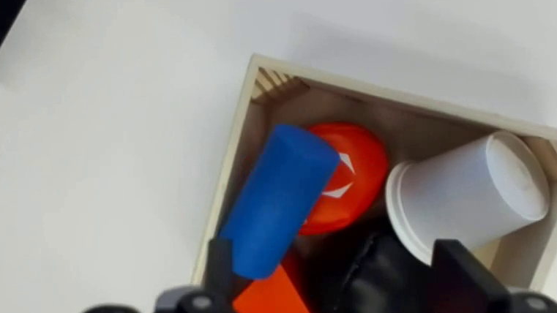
### To move the white cup off the picture by the shortest route, should it be slid left or right?
right

### If a divider is placed between the white cup and the orange-red block near x=268, y=304, on which side of it in the image does the white cup end up, right or left?
right

### Suppose the image is mirrored top-to-bottom; is the orange-red block near x=268, y=304 then positioned higher in it than the white cup?
yes

